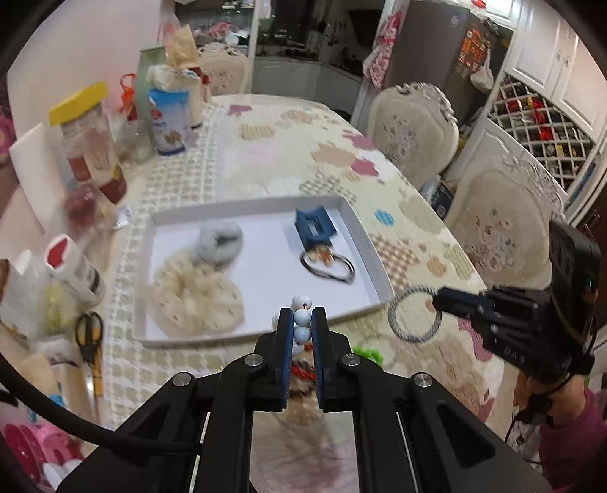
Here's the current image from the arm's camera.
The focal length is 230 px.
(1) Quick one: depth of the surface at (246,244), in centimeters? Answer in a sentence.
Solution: In this image, the depth of the surface at (246,244) is roughly 34.4 cm.
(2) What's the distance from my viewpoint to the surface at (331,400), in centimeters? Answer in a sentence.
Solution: Looking through the camera, the surface at (331,400) is about 6.4 cm away.
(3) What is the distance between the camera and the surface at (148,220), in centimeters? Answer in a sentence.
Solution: The surface at (148,220) lies at roughly 30.7 cm from the camera.
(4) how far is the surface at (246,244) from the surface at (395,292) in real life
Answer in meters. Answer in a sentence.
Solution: The surface at (395,292) and the surface at (246,244) sit about 0.241 m from each other.
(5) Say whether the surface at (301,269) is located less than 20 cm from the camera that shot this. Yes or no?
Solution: no
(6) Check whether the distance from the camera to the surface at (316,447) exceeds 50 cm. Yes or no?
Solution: no
